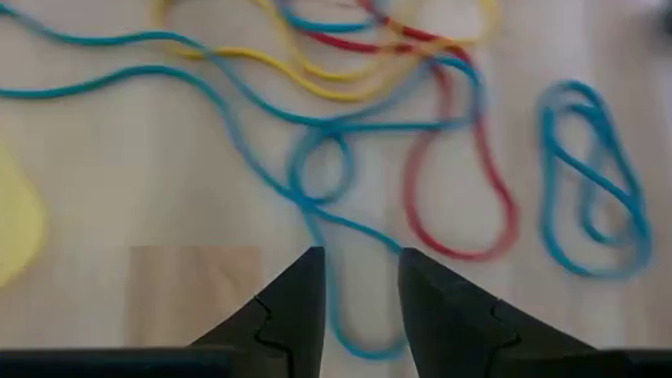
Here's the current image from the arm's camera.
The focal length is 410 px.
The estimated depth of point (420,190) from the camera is 149 mm.
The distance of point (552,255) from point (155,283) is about 142 mm.
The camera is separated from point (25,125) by 131 mm.
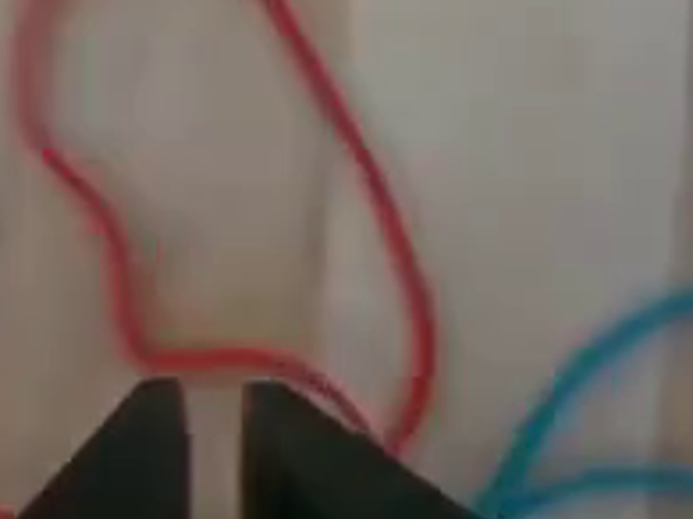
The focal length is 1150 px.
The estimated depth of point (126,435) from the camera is 90 mm.
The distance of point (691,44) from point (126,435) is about 97 mm.
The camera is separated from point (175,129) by 138 mm.
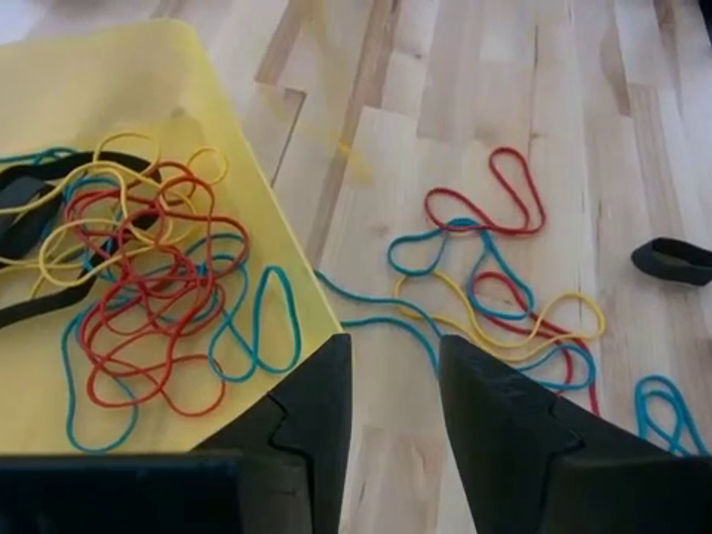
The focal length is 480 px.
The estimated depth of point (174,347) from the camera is 255 mm.
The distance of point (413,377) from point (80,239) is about 197 mm.
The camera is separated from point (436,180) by 341 mm.
